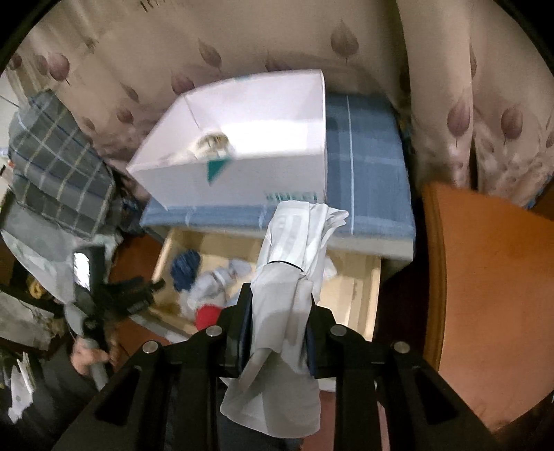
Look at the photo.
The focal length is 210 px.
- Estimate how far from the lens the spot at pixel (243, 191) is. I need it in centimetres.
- 29.0 centimetres.
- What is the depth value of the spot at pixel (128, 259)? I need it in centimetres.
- 94.2 centimetres.
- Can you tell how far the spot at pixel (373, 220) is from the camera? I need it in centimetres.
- 27.6 centimetres.
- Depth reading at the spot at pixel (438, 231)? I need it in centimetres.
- 23.0 centimetres.
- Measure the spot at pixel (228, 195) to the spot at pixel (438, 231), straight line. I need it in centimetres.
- 30.5 centimetres.
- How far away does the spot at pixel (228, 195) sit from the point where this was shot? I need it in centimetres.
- 30.3 centimetres.
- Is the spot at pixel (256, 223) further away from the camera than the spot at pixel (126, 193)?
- No.
